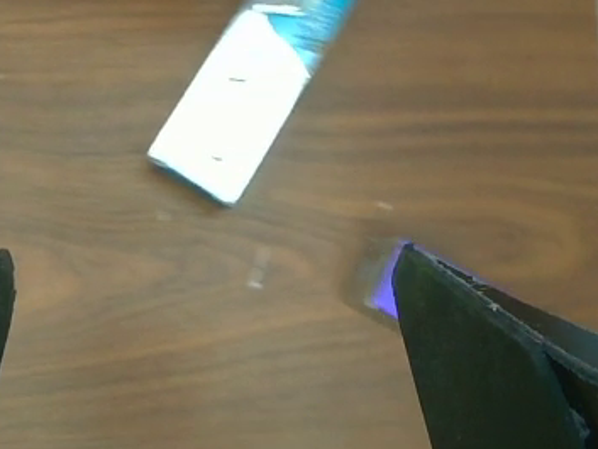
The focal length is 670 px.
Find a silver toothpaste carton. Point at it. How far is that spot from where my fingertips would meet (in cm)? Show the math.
Where the fingertips would meet: at (202, 263), depth ~ 14.9 cm
Silver toothpaste carton: at (231, 114), depth ~ 34.2 cm
Forward = object depth - fingertip depth = 34.2 - 14.9 = 19.3 cm
Right of the fingertips ~ 1.3 cm
Down from the fingertips ~ -5.3 cm
Distance = sqrt(forward**2 + right**2 + down**2) = sqrt(19.3**2 + 1.3**2 + (-5.3)**2) = 20.1 cm
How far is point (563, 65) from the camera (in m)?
0.41
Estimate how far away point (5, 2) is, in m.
0.37
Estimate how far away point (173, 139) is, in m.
0.34
